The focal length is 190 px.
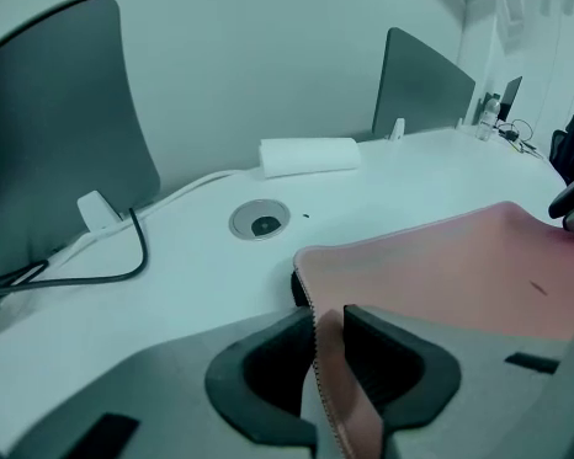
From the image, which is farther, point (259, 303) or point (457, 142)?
point (457, 142)

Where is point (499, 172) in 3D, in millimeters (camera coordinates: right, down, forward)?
(518, -136, 264)

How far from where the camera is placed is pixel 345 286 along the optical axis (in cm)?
12.9

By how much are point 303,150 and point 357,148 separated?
0.298 feet

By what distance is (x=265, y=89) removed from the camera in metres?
0.435

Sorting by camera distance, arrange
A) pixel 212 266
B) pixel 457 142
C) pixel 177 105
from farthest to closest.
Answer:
1. pixel 457 142
2. pixel 177 105
3. pixel 212 266

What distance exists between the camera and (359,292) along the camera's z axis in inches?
4.93

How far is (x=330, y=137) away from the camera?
0.629 meters

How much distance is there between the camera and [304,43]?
383 mm

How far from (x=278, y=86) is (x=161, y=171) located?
0.385 meters

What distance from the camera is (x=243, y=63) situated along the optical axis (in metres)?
0.369

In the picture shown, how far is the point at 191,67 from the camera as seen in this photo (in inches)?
12.93

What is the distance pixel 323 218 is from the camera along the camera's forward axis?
0.202m

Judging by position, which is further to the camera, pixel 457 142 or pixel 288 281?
pixel 457 142

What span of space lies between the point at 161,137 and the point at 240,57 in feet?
0.887

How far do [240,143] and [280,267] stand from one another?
455 millimetres

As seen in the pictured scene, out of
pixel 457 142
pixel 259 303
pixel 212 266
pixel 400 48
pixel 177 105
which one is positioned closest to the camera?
pixel 259 303

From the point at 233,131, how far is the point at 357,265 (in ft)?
1.608

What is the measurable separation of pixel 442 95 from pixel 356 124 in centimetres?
34.5

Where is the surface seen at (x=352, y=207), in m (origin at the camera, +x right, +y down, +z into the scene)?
(0.078, -0.026, 0.211)

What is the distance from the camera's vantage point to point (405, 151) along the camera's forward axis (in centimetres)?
33.0

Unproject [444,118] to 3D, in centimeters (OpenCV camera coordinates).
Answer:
(56.8, -41.8, 46.7)
